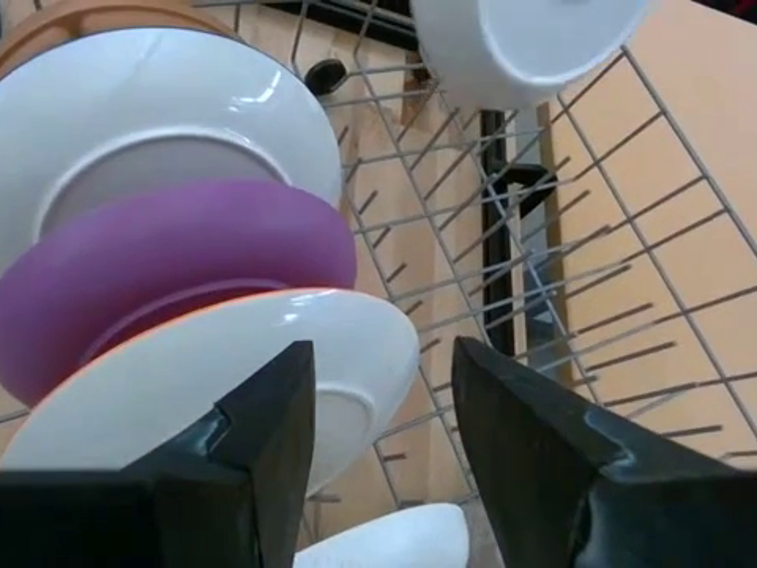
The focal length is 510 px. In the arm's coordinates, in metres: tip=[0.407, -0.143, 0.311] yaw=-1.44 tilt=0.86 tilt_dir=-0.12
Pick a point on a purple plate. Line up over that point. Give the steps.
Purple plate: pixel (169, 276)
Where the gripper would land: (230, 490)
Gap right in the image ~ -0.053 m
Gap up in the image ~ 0.064 m
Image right, in the arm's axes = (cos(yaw), sin(yaw)) = (cos(-1.44), sin(-1.44)) = (0.130, -0.991)
Image up, in the arm's axes = (-sin(yaw), cos(yaw)) = (0.991, 0.130)
Move = gap right * image right + gap up * image up = -0.053 * (0.130, -0.991) + 0.064 * (0.991, 0.130) = (0.057, 0.061) m
New position = tip + move = (0.407, -0.143) + (0.057, 0.061) = (0.464, -0.082) m
Length of the move = sqrt(0.057**2 + 0.061**2) = 0.083 m
Lined up before moving (within 0.02 m)? 0.083 >= 0.02, so no
